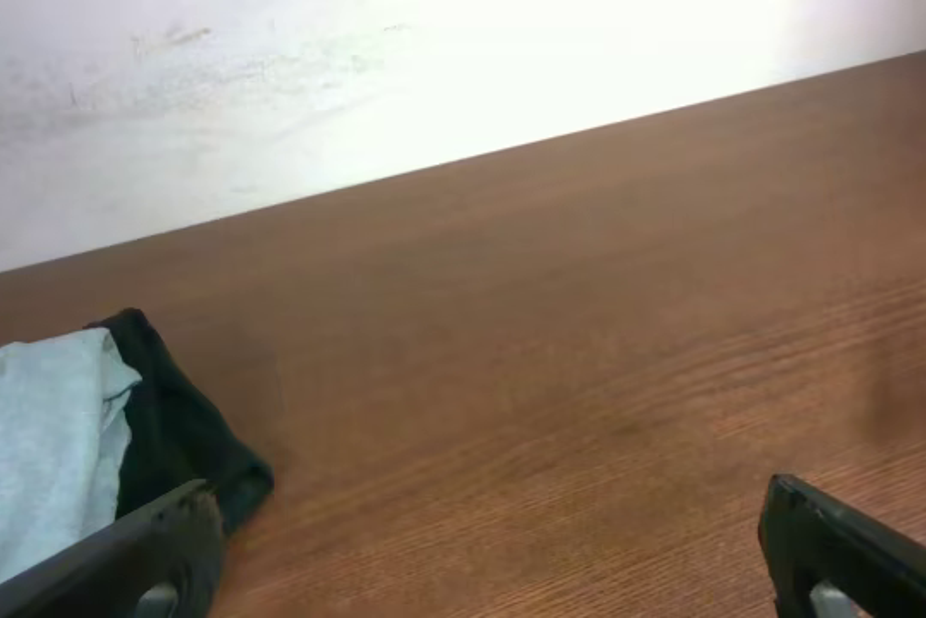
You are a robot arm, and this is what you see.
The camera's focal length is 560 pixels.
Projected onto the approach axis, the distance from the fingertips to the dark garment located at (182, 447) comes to 15 cm.
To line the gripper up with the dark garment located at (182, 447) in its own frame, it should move 16 cm left and 12 cm down.
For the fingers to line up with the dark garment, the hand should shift 16 cm left.
